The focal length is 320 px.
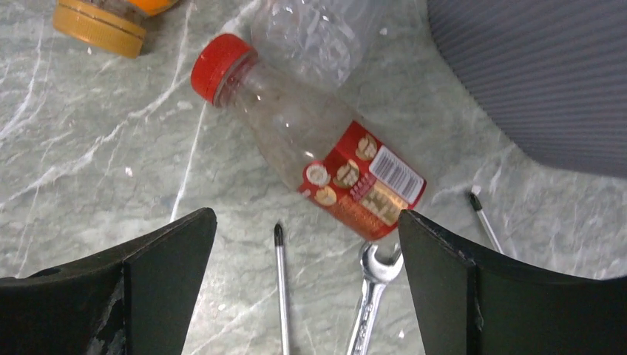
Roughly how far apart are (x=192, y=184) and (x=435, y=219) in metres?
0.173

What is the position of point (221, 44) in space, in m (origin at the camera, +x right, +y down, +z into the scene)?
(-0.052, -0.070, 0.170)

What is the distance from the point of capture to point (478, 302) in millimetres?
76

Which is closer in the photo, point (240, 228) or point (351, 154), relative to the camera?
point (351, 154)

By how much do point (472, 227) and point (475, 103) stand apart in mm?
93

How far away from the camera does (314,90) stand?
0.179 meters

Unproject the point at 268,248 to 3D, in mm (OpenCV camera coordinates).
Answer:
(-35, 49, 219)

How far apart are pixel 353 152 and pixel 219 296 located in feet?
0.446

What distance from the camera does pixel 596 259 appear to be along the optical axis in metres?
0.265

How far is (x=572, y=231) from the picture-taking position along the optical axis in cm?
25.9

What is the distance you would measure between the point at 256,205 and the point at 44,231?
0.130 m

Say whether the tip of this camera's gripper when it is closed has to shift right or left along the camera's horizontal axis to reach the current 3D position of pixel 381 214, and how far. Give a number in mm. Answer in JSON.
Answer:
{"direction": "right", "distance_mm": 39}

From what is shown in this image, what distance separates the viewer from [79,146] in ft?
0.640

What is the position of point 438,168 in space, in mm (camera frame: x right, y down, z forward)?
(88, -6, 235)

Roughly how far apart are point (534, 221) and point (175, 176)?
0.882ft

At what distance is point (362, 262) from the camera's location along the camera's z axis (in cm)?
22.9

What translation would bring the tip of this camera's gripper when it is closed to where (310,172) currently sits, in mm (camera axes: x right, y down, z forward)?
(1, -20, 22)

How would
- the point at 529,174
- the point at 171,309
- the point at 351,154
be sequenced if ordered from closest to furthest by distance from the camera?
the point at 171,309 < the point at 351,154 < the point at 529,174

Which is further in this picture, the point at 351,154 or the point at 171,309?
the point at 351,154

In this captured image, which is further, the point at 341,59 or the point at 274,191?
the point at 274,191

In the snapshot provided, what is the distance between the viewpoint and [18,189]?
192mm

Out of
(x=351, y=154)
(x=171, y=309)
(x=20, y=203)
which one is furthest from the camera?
(x=20, y=203)

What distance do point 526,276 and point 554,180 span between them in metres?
0.231

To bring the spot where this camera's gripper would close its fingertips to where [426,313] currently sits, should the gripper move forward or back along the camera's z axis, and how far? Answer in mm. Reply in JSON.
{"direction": "back", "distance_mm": 37}

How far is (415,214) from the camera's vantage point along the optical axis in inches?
5.22

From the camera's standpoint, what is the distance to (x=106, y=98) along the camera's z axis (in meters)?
0.195

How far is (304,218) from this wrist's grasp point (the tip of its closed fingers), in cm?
7.3
